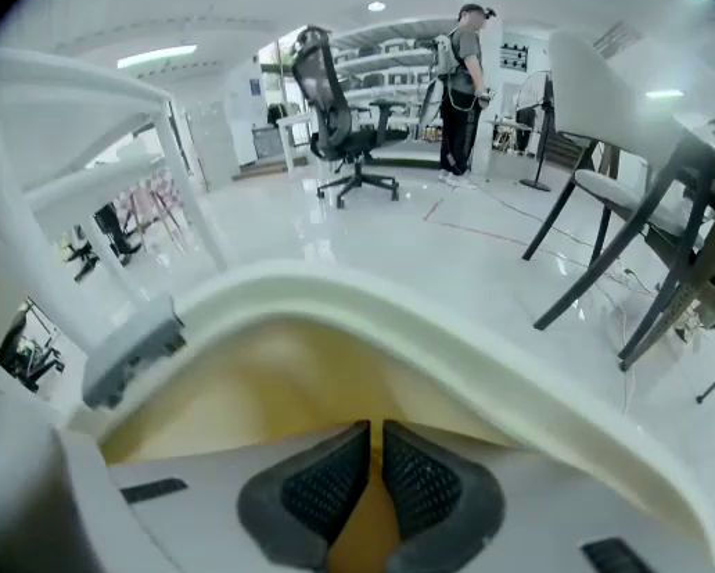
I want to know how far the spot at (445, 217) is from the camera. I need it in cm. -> 119.2 centimeters.
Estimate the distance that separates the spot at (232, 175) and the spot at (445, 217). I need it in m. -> 4.852 meters.
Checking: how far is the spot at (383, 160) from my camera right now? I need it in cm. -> 274.9 centimeters.
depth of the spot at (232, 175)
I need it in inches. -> 161.2 inches.
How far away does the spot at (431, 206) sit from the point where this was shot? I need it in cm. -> 135.9 centimeters.
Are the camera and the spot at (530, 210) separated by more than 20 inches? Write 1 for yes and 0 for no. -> 1
